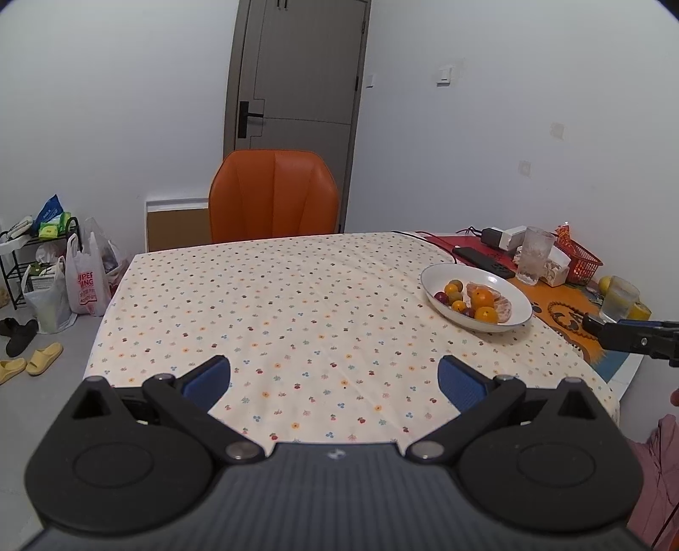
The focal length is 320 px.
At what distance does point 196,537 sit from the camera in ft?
0.11

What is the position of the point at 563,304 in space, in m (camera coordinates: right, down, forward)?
(0.504, 0.047, 0.565)

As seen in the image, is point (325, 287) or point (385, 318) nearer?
point (385, 318)

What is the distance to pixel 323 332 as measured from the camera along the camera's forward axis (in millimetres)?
417

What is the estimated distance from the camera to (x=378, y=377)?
1.148 feet

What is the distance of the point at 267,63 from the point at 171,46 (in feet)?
2.03

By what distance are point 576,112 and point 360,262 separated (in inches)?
35.29

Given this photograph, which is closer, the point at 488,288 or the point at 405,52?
the point at 488,288

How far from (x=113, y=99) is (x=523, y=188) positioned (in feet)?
6.94

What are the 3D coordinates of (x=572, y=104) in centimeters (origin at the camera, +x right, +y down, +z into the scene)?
(77.8, -58.9, 68.5)

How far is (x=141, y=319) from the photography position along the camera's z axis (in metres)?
0.39

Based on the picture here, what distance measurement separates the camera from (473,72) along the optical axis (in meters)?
1.03

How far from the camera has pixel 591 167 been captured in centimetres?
69.0

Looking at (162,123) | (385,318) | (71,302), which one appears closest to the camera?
(385,318)

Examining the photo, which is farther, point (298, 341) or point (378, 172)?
point (378, 172)

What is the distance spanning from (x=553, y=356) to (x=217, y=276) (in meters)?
0.57

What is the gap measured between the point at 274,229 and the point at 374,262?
650mm

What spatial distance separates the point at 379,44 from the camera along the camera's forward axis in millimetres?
1566

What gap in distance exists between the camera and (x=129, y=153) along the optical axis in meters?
1.46

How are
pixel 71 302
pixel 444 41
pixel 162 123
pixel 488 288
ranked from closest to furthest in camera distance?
pixel 488 288
pixel 444 41
pixel 71 302
pixel 162 123

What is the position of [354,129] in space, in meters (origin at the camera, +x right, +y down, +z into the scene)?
(0.127, -1.061, 1.985)

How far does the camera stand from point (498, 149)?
102.6 cm

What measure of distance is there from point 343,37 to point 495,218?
1579 millimetres
